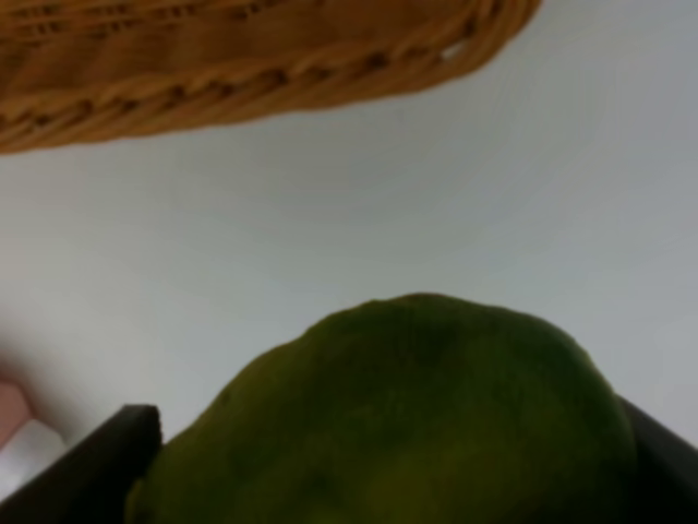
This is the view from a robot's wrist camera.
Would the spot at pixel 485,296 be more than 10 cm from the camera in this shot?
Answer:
Yep
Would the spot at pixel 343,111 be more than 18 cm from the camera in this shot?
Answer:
Yep
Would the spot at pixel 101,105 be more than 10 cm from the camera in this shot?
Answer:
Yep
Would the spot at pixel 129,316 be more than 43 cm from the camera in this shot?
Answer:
Nope
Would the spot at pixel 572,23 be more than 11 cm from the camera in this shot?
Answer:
Yep
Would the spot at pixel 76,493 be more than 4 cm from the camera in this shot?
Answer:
Yep
